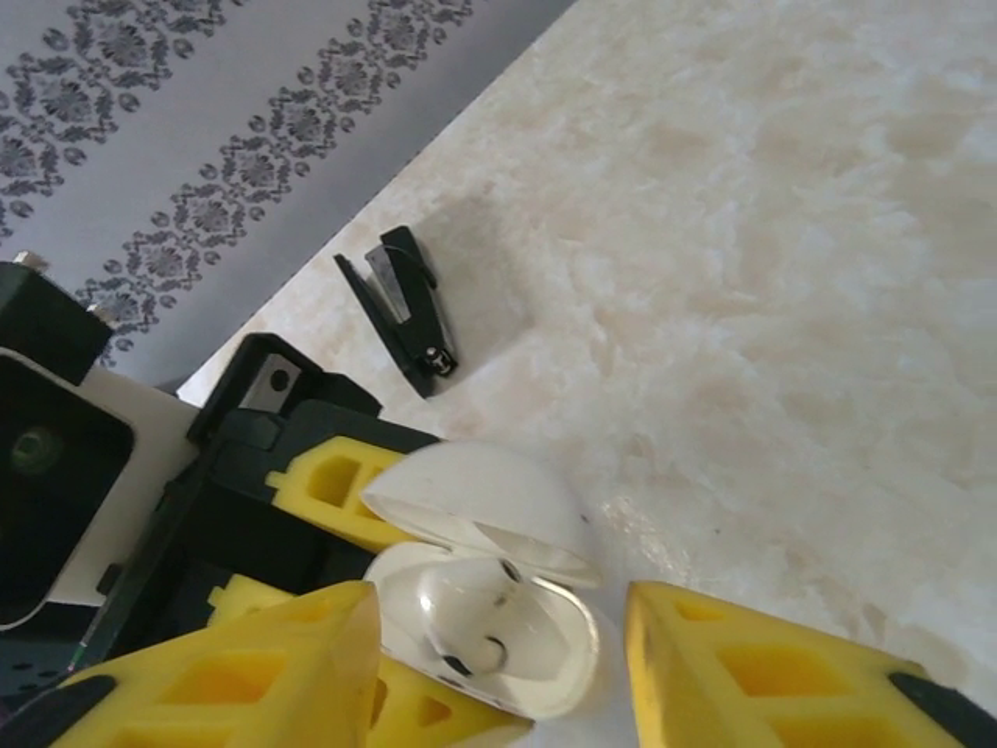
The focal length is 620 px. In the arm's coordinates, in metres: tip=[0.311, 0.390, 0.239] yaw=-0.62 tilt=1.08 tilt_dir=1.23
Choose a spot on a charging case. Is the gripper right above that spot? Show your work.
Charging case: at (475, 499)
Going straight down, the gripper lands at: (521, 619)
Error right in the image ≈ -0.002 m
Error up in the image ≈ 0.016 m
Image right, in the arm's axes = (cos(yaw), sin(yaw)) = (cos(-0.62), sin(-0.62)) = (0.814, -0.581)
Image up, in the arm's axes = (-sin(yaw), cos(yaw)) = (0.581, 0.814)
Move = error right × image right + error up × image up = -0.002 × (0.814, -0.581) + 0.016 × (0.581, 0.814) = (0.008, 0.014) m
New position = tip + move = (0.311, 0.390) + (0.008, 0.014) = (0.319, 0.404) m
Distance to move = √(0.008² + 0.014²) = 0.016 m
Lined up (within 0.02 m)? 0.016 < 0.02, so yes
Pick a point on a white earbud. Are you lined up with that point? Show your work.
White earbud: at (465, 592)
Going straight down, the gripper lands at: (521, 619)
Error right in the image ≈ -0.010 m
Error up in the image ≈ 0.005 m
Image right, in the arm's axes = (cos(yaw), sin(yaw)) = (cos(-0.62), sin(-0.62)) = (0.814, -0.581)
Image up, in the arm's axes = (-sin(yaw), cos(yaw)) = (0.581, 0.814)
Move = error right × image right + error up × image up = -0.010 × (0.814, -0.581) + 0.005 × (0.581, 0.814) = (-0.005, 0.010) m
New position = tip + move = (0.311, 0.390) + (-0.005, 0.010) = (0.306, 0.400) m
Distance to move = √((-0.005)² + 0.010²) = 0.011 m
Lined up (within 0.02 m)? 0.011 < 0.02, so yes
